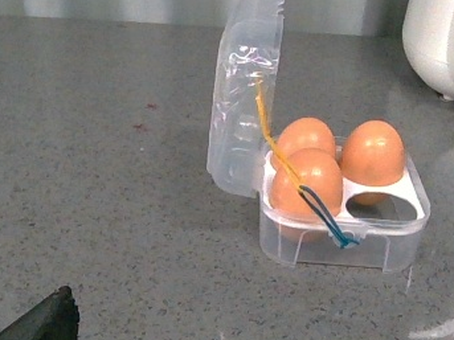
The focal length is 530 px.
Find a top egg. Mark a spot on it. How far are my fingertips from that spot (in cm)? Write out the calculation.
Where the fingertips would meet: at (291, 307), depth ~ 10.2 cm
Top egg: at (373, 148), depth ~ 33.3 cm
Forward = object depth - fingertip depth = 33.3 - 10.2 = 23.1 cm
Right of the fingertips ~ 7.2 cm
Down from the fingertips ~ -5.1 cm
Straight-line distance = sqrt(forward**2 + right**2 + down**2) = sqrt(23.1**2 + 7.2**2 + (-5.1)**2) = 24.7 cm
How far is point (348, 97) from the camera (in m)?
0.544
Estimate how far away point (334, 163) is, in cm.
30.9
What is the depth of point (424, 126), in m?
0.492
